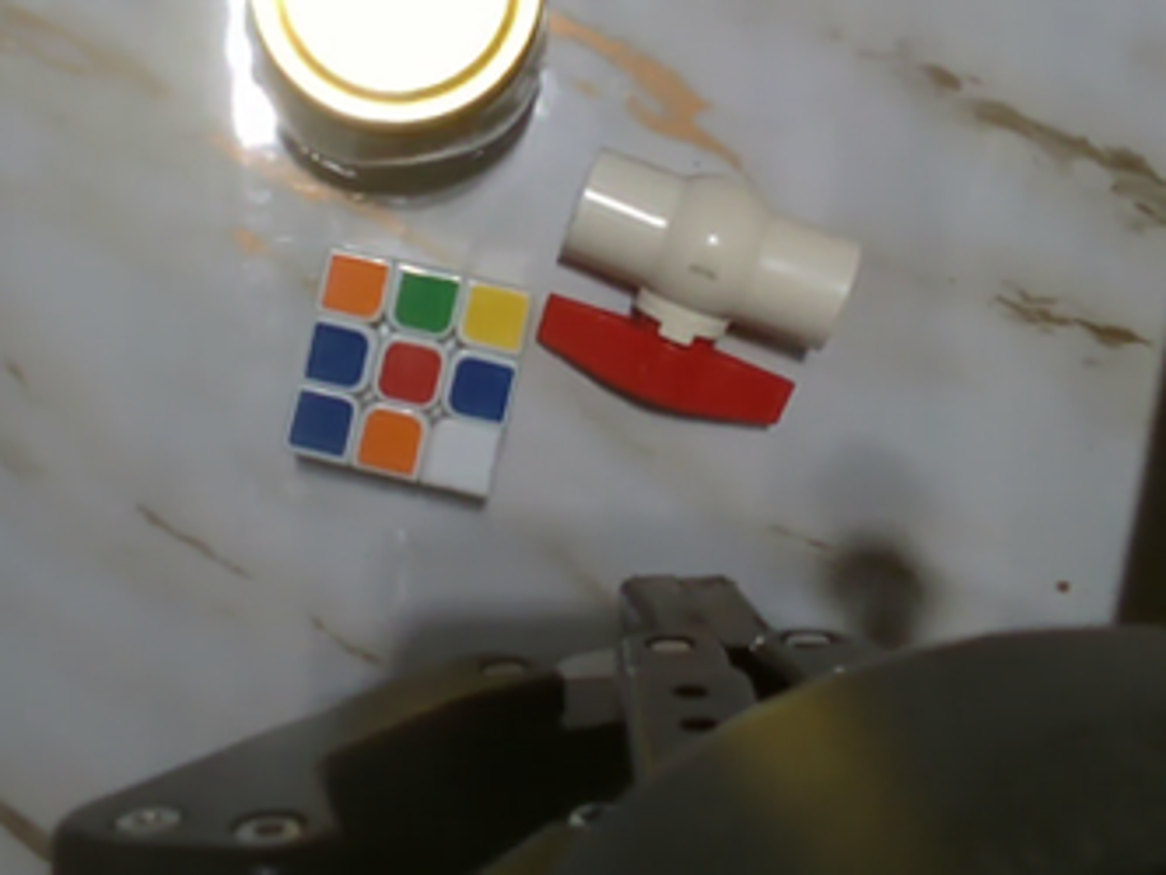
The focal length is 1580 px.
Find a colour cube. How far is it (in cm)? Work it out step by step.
Pixel: (414, 330)
Edges: (386, 478), (434, 270)
Apparent size = √((434 - 386)² + (478 - 270)²) = 213 px
True size ≈ 5.5 cm
Depth = focal length × true size / apparent size = 1580 × 5.5 / 213 = 40.8 cm
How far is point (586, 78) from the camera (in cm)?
46.1
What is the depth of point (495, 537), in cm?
45.7
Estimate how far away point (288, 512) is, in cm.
45.7
